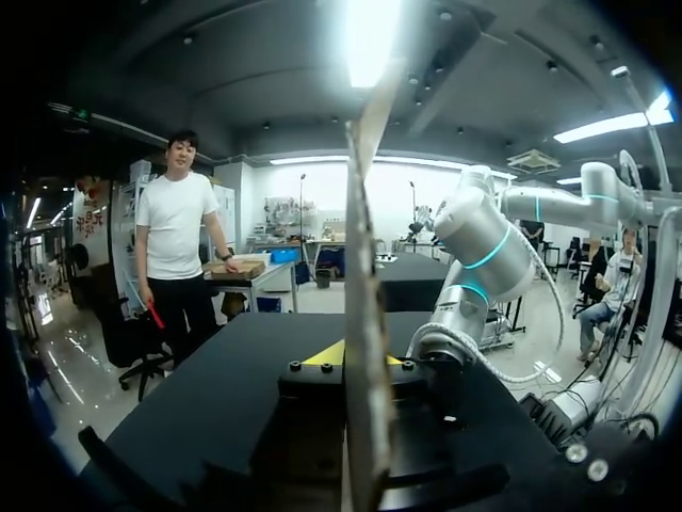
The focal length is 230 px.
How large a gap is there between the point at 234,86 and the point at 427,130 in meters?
3.843

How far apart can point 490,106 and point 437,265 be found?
3.405m

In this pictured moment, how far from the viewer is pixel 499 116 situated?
2839 millimetres

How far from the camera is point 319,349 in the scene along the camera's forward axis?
0.525m

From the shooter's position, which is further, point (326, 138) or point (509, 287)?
point (326, 138)

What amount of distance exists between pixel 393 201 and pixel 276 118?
9.993 feet

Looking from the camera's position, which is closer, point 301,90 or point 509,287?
point 509,287

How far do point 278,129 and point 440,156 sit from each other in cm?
350.2

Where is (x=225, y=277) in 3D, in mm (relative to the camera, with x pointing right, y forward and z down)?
(-793, 1269, 89)

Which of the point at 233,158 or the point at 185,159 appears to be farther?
the point at 233,158

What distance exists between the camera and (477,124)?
337.6 centimetres

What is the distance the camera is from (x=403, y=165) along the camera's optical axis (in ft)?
15.152

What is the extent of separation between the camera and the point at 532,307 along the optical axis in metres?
2.365

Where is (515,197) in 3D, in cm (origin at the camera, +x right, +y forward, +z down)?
(45.2, 47.7, -18.1)

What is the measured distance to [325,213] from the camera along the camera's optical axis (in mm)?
4760

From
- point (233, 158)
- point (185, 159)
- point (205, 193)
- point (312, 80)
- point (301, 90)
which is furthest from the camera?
point (233, 158)

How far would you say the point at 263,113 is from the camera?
332.3cm

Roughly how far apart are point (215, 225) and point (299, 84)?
2.897 meters

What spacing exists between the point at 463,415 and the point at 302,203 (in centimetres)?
486.0

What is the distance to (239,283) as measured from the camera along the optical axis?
1.270m

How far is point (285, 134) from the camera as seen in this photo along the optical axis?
405.1 cm

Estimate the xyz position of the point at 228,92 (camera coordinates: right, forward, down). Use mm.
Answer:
(-1916, 2359, -2694)

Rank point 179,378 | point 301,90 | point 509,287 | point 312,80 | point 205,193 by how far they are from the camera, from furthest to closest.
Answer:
point 301,90 > point 312,80 > point 205,193 > point 179,378 > point 509,287
